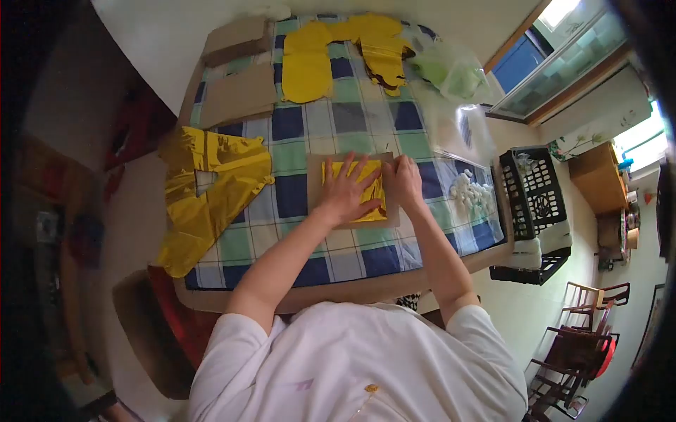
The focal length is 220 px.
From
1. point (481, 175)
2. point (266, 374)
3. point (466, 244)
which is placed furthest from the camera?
point (481, 175)

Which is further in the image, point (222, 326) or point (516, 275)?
point (516, 275)

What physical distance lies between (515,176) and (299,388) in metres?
0.726

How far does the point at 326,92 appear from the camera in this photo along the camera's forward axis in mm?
482

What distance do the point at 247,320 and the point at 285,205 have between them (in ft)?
0.810

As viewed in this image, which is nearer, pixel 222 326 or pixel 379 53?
pixel 222 326

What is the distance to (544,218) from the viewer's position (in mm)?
607

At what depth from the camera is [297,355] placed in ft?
0.701

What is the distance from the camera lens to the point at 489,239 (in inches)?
18.88

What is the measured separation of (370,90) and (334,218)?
0.354m

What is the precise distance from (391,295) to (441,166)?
0.331 meters

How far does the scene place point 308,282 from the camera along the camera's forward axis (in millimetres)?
420

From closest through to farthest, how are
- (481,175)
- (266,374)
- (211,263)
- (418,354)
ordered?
(266,374), (418,354), (211,263), (481,175)

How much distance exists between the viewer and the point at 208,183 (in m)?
0.413

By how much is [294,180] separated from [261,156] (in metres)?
0.092

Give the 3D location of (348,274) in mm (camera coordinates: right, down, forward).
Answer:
(10, 130, 421)

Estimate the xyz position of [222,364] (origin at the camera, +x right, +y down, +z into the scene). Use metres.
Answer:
(-0.135, 0.172, 0.165)

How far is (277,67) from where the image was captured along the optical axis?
488 millimetres

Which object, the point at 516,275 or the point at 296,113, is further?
the point at 516,275

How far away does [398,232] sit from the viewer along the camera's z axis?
0.452 meters

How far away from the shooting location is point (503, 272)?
63.3cm

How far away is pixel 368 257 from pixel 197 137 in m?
0.498

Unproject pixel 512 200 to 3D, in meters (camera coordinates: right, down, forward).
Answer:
(0.535, -0.028, 0.531)
